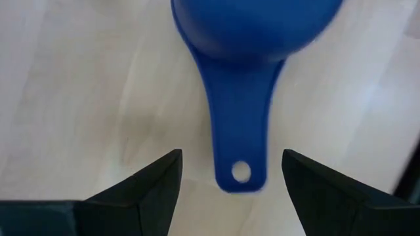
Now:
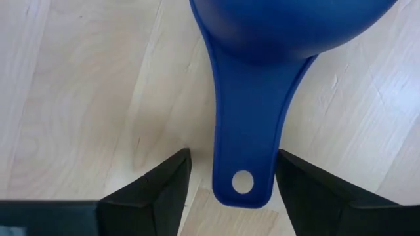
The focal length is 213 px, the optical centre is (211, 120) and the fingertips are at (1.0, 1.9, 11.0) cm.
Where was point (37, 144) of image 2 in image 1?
[30, 142]
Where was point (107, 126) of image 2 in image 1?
[98, 126]
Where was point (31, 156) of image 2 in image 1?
[24, 153]
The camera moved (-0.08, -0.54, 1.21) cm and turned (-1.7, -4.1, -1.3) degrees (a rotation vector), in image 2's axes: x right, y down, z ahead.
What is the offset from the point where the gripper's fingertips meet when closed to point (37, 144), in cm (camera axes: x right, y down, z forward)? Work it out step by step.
Match in image 1: (30, 142)
Lens distortion: small
Without the rotation = (30, 142) rotated by (1.7, 4.1, 1.3) degrees = (55, 131)
Disparity in x = 55 - 37 = 18 px
Pixels from centre = 55 - 211 = -156 px
Depth = (focal length * move right - pixels from centre * move ahead) / disparity = (213 * (-0.08) - (-156) * 1.21) / 18 = (-17.04 - (-188.76)) / 18 = 171.72 / 18 = 9.5 cm
Right of the camera = (x - centre x) * depth / focal length = (37 - 211) * 9.5 / 213 = -7.8 cm
Down from the camera = (y - centre y) * depth / focal length = (144 - 120) * 9.5 / 213 = 1.1 cm
Offset = (right, down, depth) - fingertips = (-7.8, 1.1, 9.5) - (1.0, 1.9, 11.0) = (-8.8, -0.8, -1.5) cm
Between the fingers? no
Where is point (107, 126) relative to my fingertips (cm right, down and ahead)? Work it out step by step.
Match in image 1: (98, 126)
Lens distortion: small
Without the rotation = (98, 126) rotated by (1.7, 4.1, 1.3) degrees = (117, 117)
Disparity in x = 117 - 107 = 10 px
Pixels from centre = 117 - 211 = -94 px
Depth = (focal length * move right - pixels from centre * move ahead) / disparity = (213 * (-0.08) - (-94) * 1.21) / 10 = (-17.04 - (-113.74)) / 10 = 96.7 / 10 = 9.7 cm
Right of the camera = (x - centre x) * depth / focal length = (107 - 211) * 9.7 / 213 = -4.7 cm
Down from the camera = (y - centre y) * depth / focal length = (126 - 120) * 9.7 / 213 = 0.3 cm
Offset = (right, down, depth) - fingertips = (-4.7, 0.3, 9.7) - (1.0, 1.9, 11.0) = (-5.7, -1.6, -1.3) cm
Between the fingers? no
